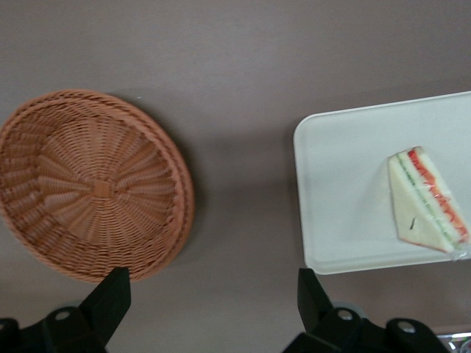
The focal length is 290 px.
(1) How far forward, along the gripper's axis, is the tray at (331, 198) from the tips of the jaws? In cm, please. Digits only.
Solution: 28.0
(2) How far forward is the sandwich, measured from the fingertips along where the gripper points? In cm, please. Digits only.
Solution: 20.8
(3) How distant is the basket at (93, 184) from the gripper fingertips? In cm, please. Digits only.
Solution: 34.9
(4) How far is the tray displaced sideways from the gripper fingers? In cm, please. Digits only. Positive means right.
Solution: 16.0
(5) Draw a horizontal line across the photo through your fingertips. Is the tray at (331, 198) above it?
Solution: yes
